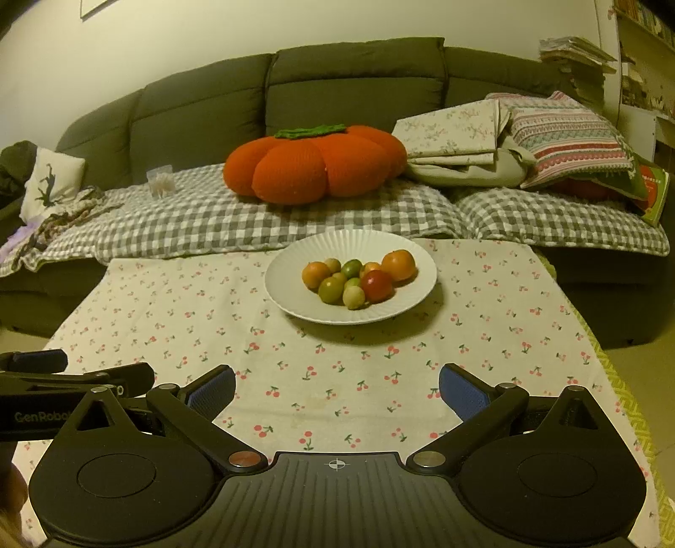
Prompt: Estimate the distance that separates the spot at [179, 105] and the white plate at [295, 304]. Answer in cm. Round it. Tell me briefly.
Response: Just about 102 cm.

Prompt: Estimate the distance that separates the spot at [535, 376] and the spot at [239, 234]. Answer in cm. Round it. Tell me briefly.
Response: Just about 47 cm.

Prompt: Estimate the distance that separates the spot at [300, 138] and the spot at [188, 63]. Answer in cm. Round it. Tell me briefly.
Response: Just about 94 cm.

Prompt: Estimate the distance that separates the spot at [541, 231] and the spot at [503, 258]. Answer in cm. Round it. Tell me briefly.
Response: Just about 13 cm.

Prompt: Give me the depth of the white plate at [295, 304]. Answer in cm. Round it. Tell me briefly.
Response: 35 cm from the camera.

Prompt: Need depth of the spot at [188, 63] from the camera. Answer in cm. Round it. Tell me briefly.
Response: The camera is 92 cm from the spot at [188, 63].

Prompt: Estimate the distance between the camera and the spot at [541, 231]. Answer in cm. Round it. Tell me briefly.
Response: The camera is 47 cm from the spot at [541, 231].

